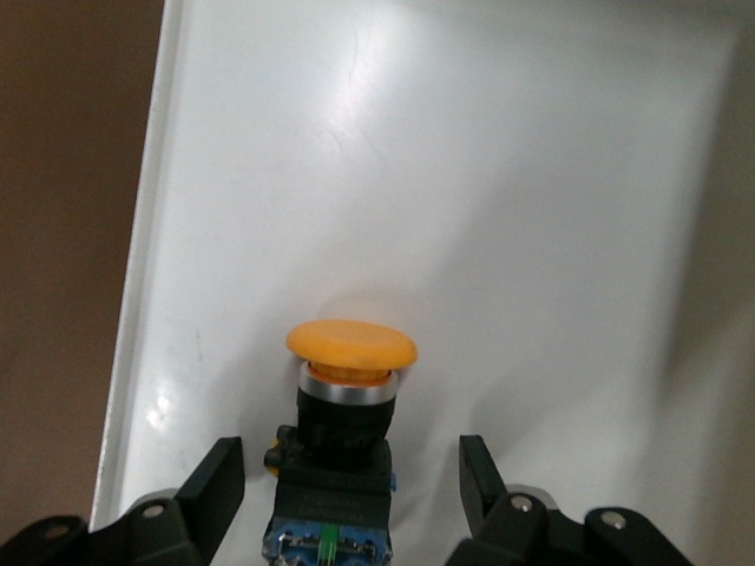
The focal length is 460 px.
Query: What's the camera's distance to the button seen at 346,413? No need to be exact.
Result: 12 centimetres
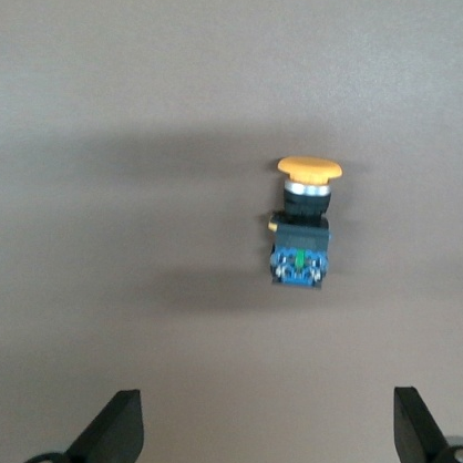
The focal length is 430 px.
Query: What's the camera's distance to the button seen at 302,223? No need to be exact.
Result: 27 centimetres
